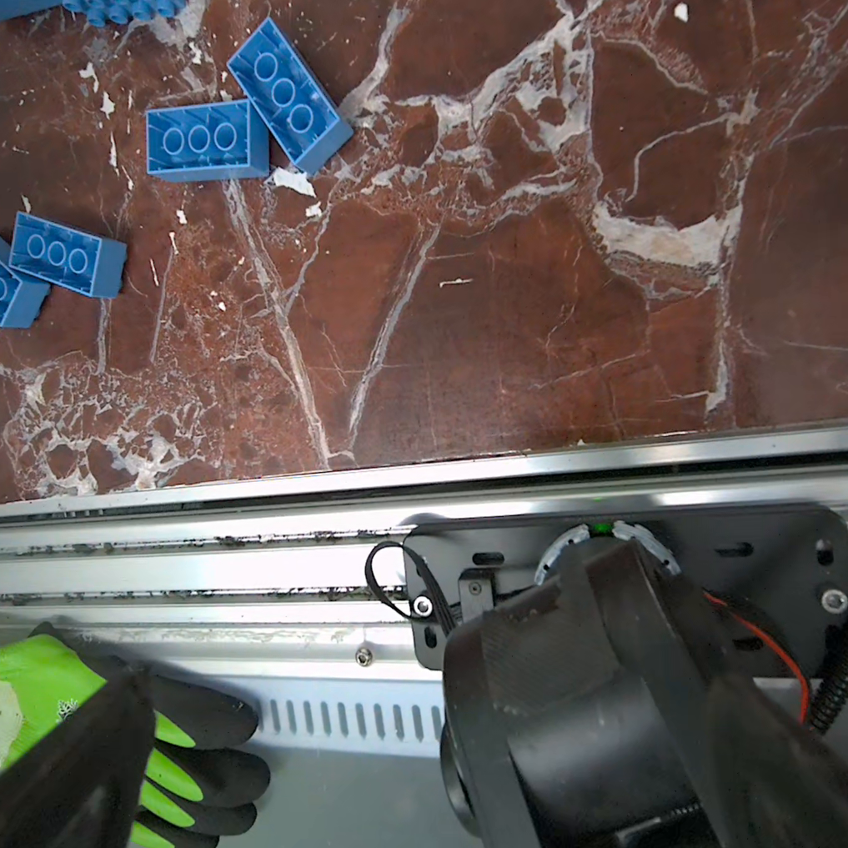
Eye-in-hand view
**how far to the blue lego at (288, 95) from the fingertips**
280 mm

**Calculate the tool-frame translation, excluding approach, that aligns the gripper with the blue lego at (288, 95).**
64 mm left and 79 mm up

